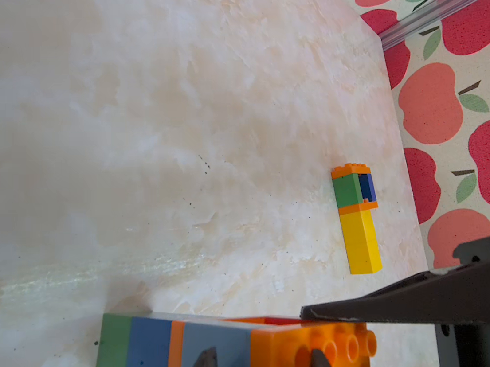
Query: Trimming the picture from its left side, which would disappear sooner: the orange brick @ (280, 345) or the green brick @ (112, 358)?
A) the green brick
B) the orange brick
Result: A
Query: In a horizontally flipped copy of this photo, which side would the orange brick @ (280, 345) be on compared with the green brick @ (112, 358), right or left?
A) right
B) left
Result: B
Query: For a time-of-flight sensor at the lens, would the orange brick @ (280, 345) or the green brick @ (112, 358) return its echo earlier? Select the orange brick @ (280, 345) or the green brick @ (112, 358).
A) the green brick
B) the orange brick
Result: B
